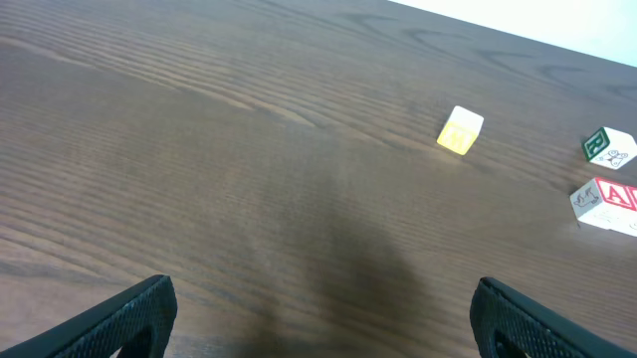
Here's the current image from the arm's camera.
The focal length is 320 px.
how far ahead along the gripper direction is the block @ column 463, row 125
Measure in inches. 8.8 inches
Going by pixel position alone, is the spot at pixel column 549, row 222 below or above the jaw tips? above
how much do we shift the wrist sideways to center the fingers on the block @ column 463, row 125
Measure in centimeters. 13.4 centimeters right
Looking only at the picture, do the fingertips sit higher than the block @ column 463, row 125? no
